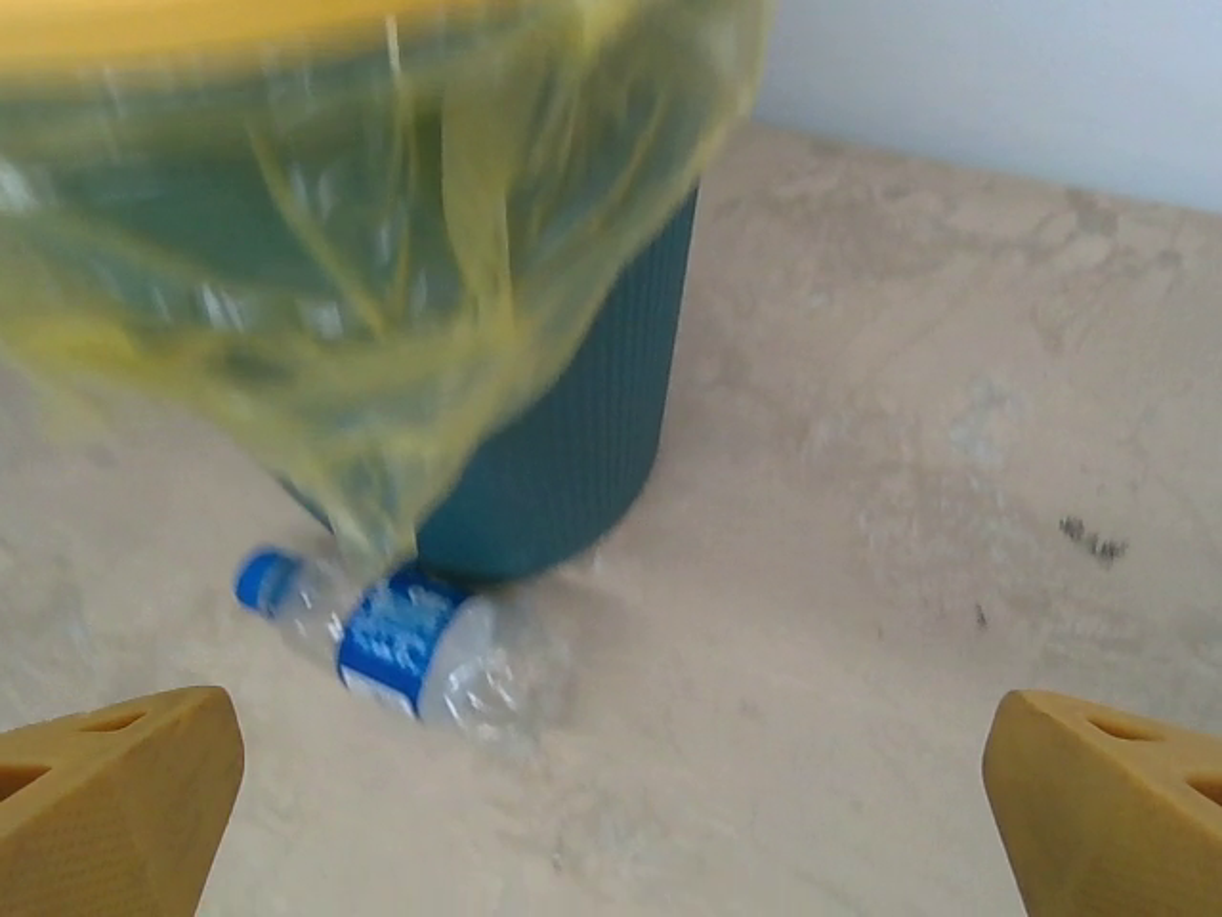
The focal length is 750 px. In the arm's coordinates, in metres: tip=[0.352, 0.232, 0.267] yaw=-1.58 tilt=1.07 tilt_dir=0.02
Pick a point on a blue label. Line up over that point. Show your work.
Blue label: pixel (401, 619)
Spot straight below the gripper: (644, 890)
Offset right in the picture ~ -0.096 m
Offset up in the picture ~ 0.090 m
Picture right, in the arm's axes = (cos(yaw), sin(yaw)) = (cos(-1.58), sin(-1.58)) = (-0.009, -1.000)
Picture up, in the arm's axes = (-sin(yaw), cos(yaw)) = (1.000, -0.009)
Move = offset right * picture right + offset up * picture up = -0.096 * (-0.009, -1.000) + 0.090 * (1.000, -0.009) = (0.091, 0.095) m
Target = tip + move = (0.352, 0.232) + (0.091, 0.095) = (0.443, 0.327) m
Distance to move = sqrt(0.091**2 + 0.095**2) = 0.132 m
Lined up before the move (within 0.02 m)? 0.132 >= 0.02, so no
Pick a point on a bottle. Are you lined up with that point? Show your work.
Bottle: pixel (443, 654)
Spot straight below the gripper: (644, 890)
Offset right in the picture ~ -0.078 m
Offset up in the picture ~ 0.076 m
Picture right, in the arm's axes = (cos(yaw), sin(yaw)) = (cos(-1.58), sin(-1.58)) = (-0.009, -1.000)
Picture up, in the arm's axes = (-sin(yaw), cos(yaw)) = (1.000, -0.009)
Move = offset right * picture right + offset up * picture up = -0.078 * (-0.009, -1.000) + 0.076 * (1.000, -0.009) = (0.077, 0.077) m
Target = tip + move = (0.352, 0.232) + (0.077, 0.077) = (0.429, 0.309) m
Distance to move = sqrt(0.077**2 + 0.077**2) = 0.109 m
Lined up (within 0.02 m)? 0.109 >= 0.02, so no
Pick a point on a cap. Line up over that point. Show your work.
Cap: pixel (270, 568)
Spot straight below the gripper: (644, 890)
Offset right in the picture ~ -0.167 m
Offset up in the picture ~ 0.122 m
Picture right, in the arm's axes = (cos(yaw), sin(yaw)) = (cos(-1.58), sin(-1.58)) = (-0.009, -1.000)
Picture up, in the arm's axes = (-sin(yaw), cos(yaw)) = (1.000, -0.009)
Move = offset right * picture right + offset up * picture up = -0.167 * (-0.009, -1.000) + 0.122 * (1.000, -0.009) = (0.124, 0.166) m
Target = tip + move = (0.352, 0.232) + (0.124, 0.166) = (0.476, 0.398) m
Distance to move = sqrt(0.124**2 + 0.166**2) = 0.207 m
Lined up before the move (within 0.02 m)? 0.207 >= 0.02, so no
